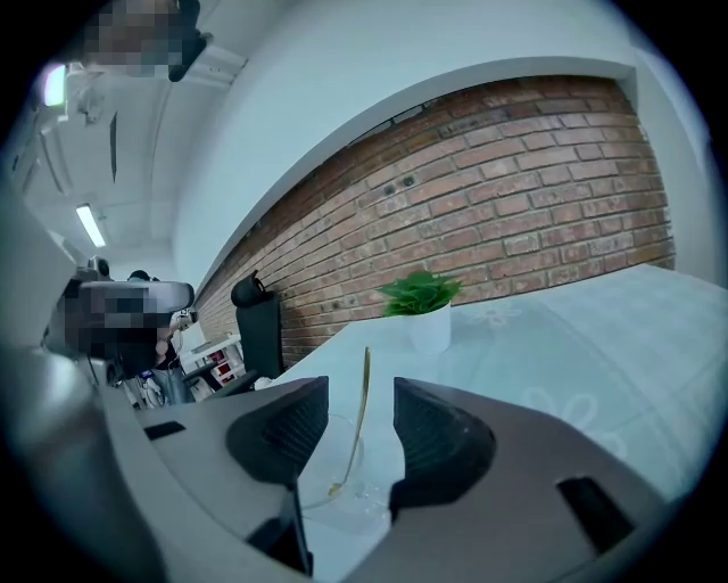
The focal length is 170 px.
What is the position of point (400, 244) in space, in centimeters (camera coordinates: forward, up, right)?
(55.9, 16.5, 12.6)

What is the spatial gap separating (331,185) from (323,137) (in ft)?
0.635

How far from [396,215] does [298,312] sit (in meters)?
0.688

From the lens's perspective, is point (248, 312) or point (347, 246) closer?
point (347, 246)

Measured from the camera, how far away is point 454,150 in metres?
0.397

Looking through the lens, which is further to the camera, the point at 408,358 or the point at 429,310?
the point at 408,358

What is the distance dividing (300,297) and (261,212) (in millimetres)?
488

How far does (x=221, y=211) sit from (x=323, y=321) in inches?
38.66

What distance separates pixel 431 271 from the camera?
1.754 ft

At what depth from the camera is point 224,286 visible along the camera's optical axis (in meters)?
1.337

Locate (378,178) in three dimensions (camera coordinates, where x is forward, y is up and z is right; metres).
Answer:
(0.531, 0.399, 0.051)

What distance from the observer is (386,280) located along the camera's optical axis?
0.618 metres

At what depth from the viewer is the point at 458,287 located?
0.289 m

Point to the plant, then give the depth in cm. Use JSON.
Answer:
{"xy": [421, 302], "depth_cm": 28.7}

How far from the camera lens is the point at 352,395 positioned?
294 millimetres

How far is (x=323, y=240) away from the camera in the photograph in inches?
27.82

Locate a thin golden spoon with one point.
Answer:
(361,415)

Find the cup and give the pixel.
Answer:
(323, 479)

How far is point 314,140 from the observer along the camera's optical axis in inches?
17.96

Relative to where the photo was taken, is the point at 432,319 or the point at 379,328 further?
the point at 379,328
